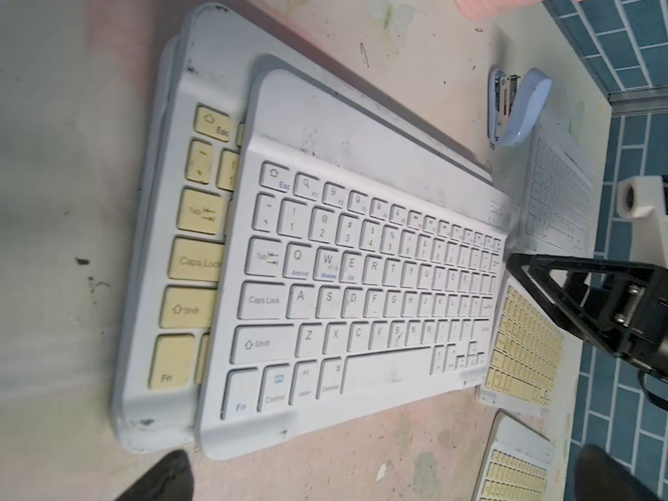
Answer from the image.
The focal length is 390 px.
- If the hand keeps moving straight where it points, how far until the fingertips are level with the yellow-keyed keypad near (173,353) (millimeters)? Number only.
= 42
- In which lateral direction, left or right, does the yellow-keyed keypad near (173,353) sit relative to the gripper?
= left
